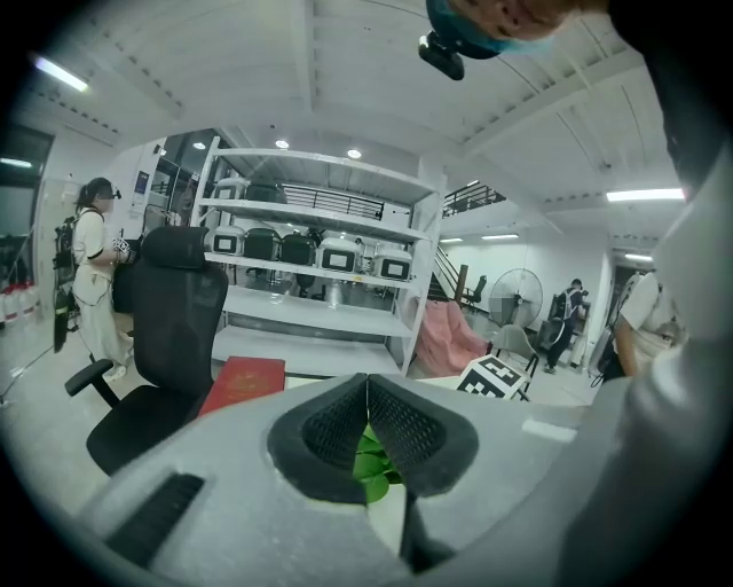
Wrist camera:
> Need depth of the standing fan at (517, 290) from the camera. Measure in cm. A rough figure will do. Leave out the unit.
183
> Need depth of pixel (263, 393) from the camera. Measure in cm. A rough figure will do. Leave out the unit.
33
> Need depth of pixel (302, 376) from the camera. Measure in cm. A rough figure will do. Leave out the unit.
143
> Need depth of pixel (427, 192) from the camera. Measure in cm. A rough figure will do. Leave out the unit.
136
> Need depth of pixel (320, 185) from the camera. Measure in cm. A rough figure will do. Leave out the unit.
161
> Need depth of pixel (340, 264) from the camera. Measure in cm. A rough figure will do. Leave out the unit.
124
